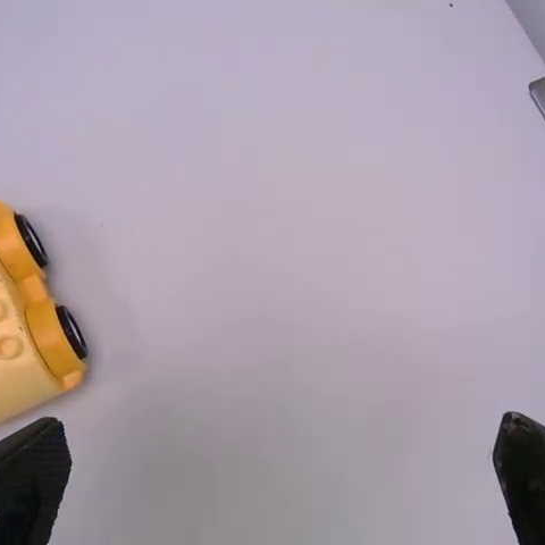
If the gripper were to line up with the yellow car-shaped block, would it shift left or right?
left

